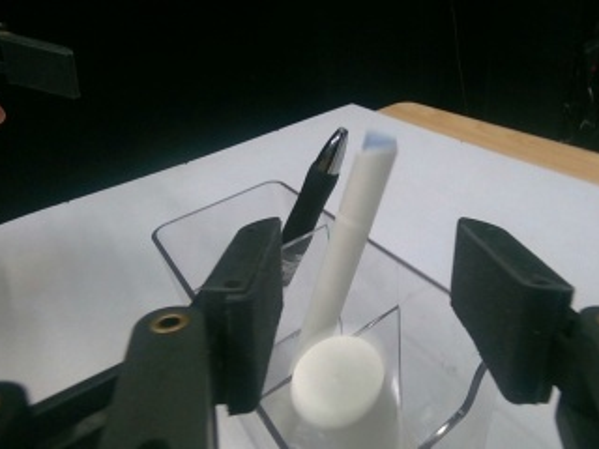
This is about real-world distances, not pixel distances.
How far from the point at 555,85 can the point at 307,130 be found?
49.95 inches

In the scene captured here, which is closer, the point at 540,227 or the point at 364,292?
the point at 364,292

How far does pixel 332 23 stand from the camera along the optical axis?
977 millimetres

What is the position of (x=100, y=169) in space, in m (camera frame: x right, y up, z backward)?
(-0.336, 0.094, -0.709)

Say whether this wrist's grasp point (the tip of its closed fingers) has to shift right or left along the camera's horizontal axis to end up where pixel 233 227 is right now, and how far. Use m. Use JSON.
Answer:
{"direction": "left", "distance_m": 0.046}

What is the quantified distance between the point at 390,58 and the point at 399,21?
108 millimetres

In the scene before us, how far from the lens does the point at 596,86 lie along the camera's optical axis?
1.562 metres

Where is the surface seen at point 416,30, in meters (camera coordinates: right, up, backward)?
(0.350, 0.580, -1.192)

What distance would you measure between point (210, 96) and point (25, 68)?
23.91 inches

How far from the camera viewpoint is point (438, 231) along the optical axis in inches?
12.15

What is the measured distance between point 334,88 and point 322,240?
0.935 metres

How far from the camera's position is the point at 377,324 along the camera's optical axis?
0.486ft

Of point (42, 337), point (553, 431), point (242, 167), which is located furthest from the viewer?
point (242, 167)

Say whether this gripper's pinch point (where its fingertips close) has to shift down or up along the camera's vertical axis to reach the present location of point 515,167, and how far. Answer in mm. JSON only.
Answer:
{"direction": "up", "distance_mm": 61}

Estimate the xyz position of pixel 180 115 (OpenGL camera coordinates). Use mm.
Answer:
(-223, 207, -782)

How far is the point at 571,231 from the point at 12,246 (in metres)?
0.465

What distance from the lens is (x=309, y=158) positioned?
17.76 inches

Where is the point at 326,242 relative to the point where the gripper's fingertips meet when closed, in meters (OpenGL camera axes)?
(-0.005, -0.001, -0.051)

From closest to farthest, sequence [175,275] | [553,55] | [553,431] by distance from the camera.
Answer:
1. [175,275]
2. [553,431]
3. [553,55]

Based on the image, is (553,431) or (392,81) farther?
(392,81)

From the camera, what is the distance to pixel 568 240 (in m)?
0.276

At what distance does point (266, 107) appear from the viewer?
0.908m

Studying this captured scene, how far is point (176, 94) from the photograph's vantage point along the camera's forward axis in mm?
770

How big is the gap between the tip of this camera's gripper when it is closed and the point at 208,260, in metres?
0.090

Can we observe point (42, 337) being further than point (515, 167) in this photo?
No

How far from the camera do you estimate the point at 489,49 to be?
4.516ft

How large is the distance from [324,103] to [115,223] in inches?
29.02
